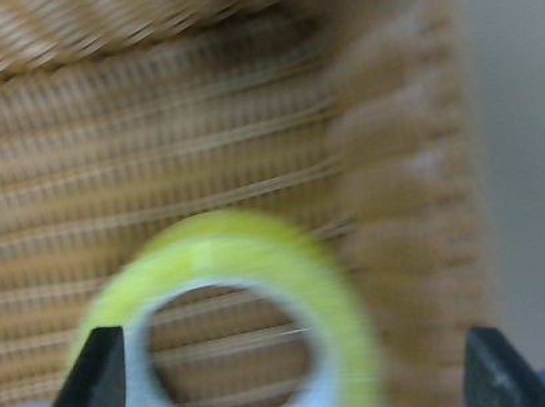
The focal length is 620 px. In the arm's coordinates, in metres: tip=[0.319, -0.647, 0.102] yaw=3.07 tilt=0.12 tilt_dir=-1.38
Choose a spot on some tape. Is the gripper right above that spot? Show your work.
Tape: at (253, 250)
Where the gripper would land: (285, 292)
Error right in the image ≈ -0.011 m
Error up in the image ≈ 0.015 m
Image right, in the arm's axes = (cos(yaw), sin(yaw)) = (cos(3.07), sin(3.07)) = (-0.997, 0.072)
Image up, in the arm's axes = (-sin(yaw), cos(yaw)) = (-0.072, -0.997)
Move = error right × image right + error up × image up = -0.011 × (-0.997, 0.072) + 0.015 × (-0.072, -0.997) = (0.010, -0.016) m
Target = tip + move = (0.319, -0.647) + (0.010, -0.016) = (0.329, -0.663) m
Distance to move = √(0.010² + (-0.016)²) = 0.019 m
Lined up (within 0.02 m)? 0.019 < 0.02, so yes
